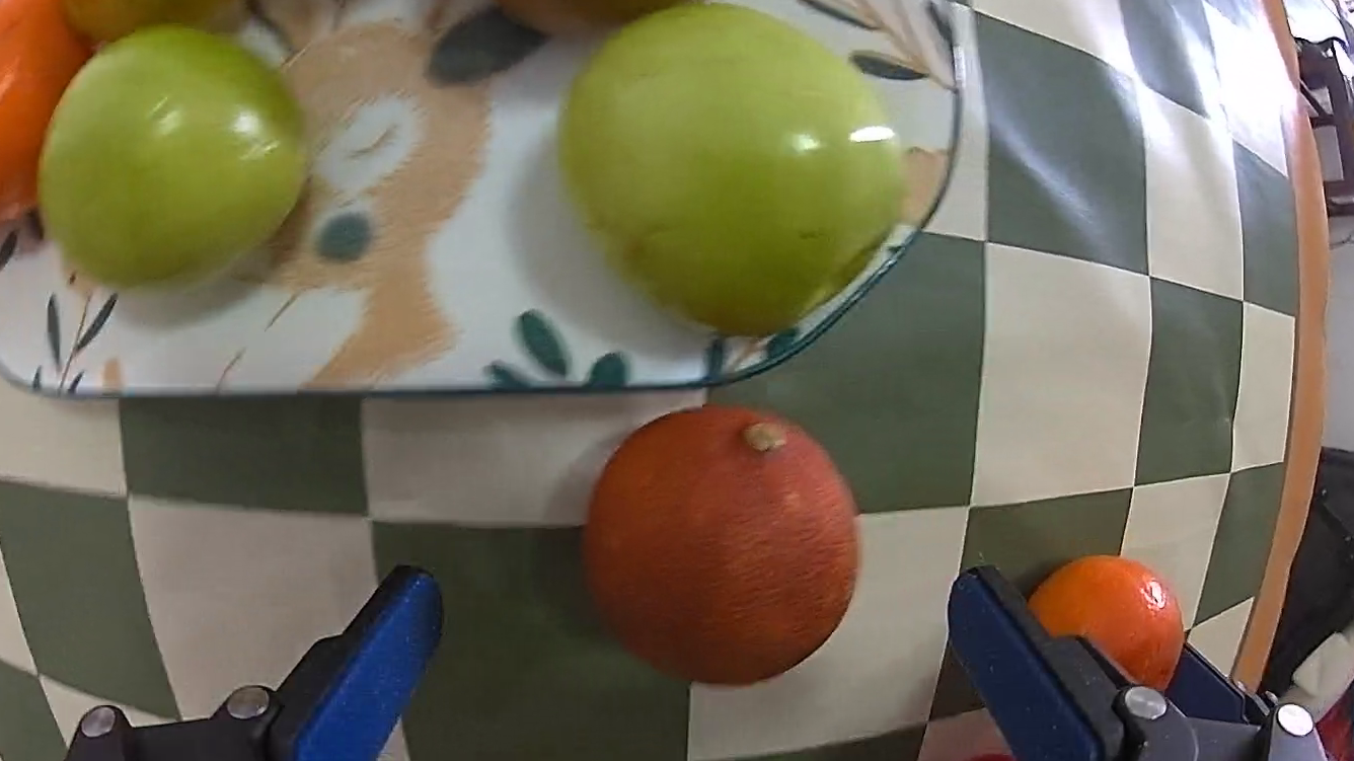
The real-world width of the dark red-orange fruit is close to 2.0 inches.
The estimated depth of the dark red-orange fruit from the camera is 3.7 inches.
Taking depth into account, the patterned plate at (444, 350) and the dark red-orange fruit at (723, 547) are 2.4 inches apart.
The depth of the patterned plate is 4.2 inches.
